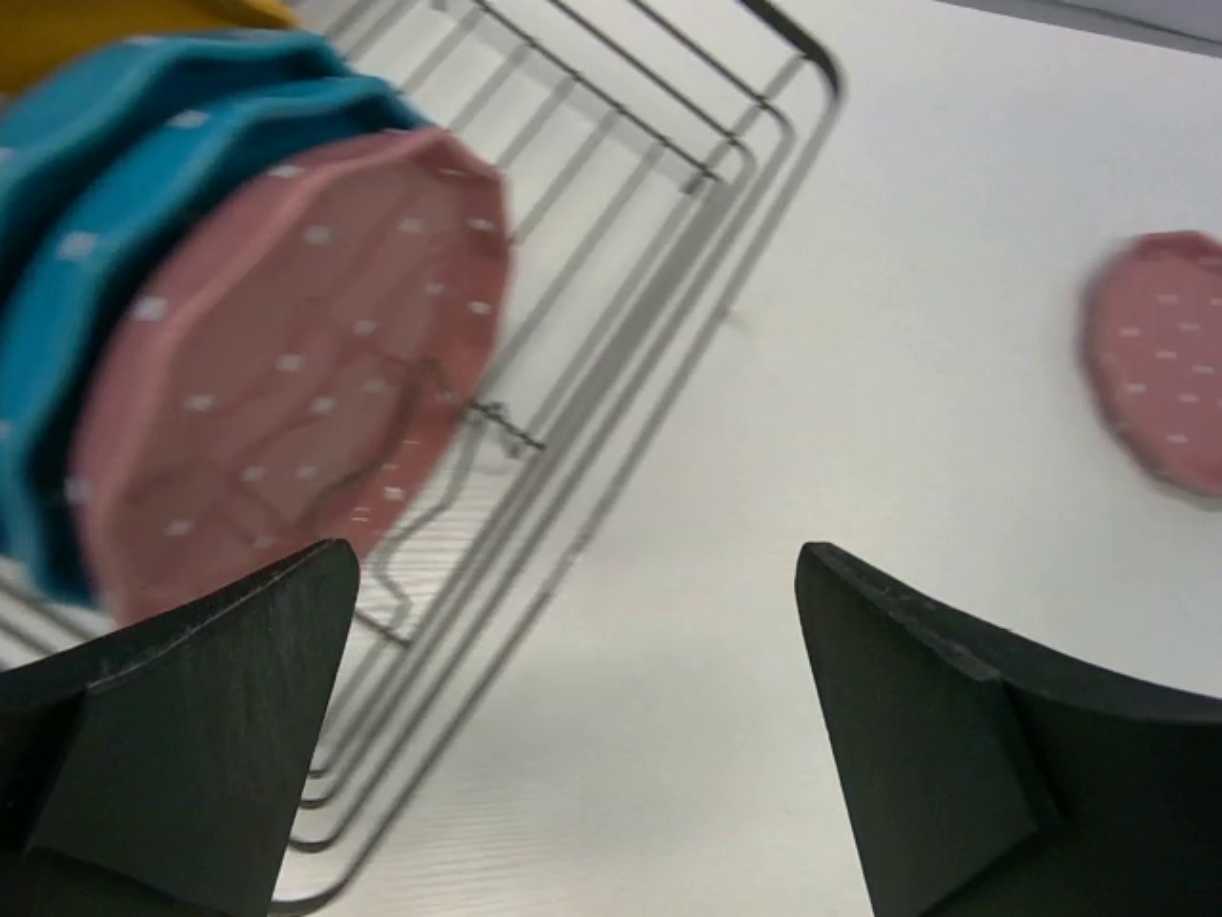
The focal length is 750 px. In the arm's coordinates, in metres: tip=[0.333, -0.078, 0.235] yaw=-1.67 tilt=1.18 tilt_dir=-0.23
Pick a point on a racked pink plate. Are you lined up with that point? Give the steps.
Racked pink plate: at (287, 402)
Where the gripper would land if lowered straight down: (450, 624)
Gap right in the picture ~ -0.067 m
Gap up in the picture ~ 0.053 m
Picture right, in the arm's axes = (cos(yaw), sin(yaw)) = (cos(-1.67), sin(-1.67)) = (-0.099, -0.995)
Picture up, in the arm's axes = (-sin(yaw), cos(yaw)) = (0.995, -0.099)
Move = gap right * picture right + gap up * picture up = -0.067 * (-0.099, -0.995) + 0.053 * (0.995, -0.099) = (0.059, 0.061) m
New position = tip + move = (0.333, -0.078) + (0.059, 0.061) = (0.392, -0.017) m
Length of the move = sqrt(0.059**2 + 0.061**2) = 0.085 m
Lined up (within 0.02 m)? 0.085 >= 0.02, so no
